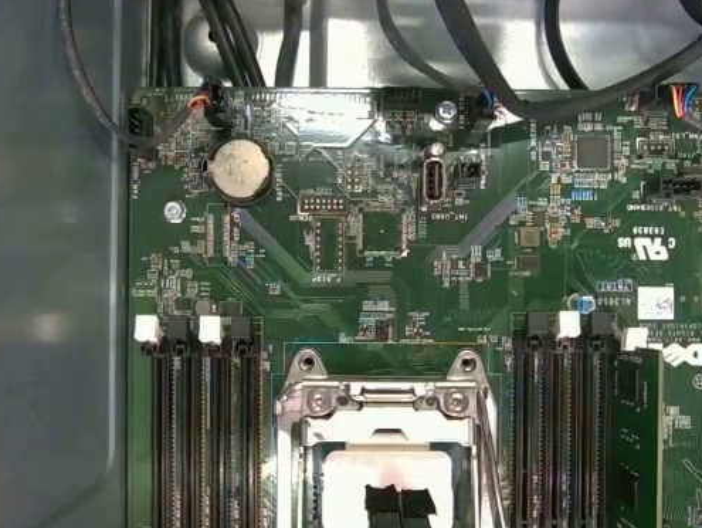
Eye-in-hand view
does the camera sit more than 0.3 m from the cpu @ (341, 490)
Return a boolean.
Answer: false
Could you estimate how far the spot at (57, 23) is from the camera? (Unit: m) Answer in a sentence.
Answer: The spot at (57, 23) sits 0.162 m from the camera.
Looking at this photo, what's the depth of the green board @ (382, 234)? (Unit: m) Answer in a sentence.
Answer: The camera sees the green board @ (382, 234) at a depth of 0.199 m.
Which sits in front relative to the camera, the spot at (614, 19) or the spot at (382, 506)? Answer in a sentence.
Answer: Of the spot at (614, 19) and the spot at (382, 506), the one in front from the camera's view is the spot at (382, 506).
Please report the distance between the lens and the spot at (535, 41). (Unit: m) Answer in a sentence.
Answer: The spot at (535, 41) is at a depth of 0.215 m.
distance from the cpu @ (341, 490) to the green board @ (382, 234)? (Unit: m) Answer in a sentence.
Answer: The straight-line distance between the cpu @ (341, 490) and the green board @ (382, 234) is 0.088 m.
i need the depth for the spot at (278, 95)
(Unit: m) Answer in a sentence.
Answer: Relative to the camera, the spot at (278, 95) sits at a depth of 0.203 m.
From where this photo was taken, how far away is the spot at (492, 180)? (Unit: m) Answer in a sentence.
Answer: The camera sees the spot at (492, 180) at a depth of 0.199 m.
